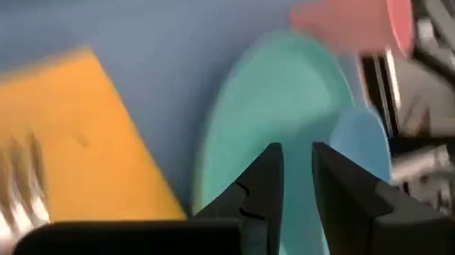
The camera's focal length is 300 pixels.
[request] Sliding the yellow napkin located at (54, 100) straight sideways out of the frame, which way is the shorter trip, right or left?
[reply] left
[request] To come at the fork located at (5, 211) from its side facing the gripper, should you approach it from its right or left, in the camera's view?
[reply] right
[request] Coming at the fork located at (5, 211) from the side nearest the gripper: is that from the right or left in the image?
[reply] right
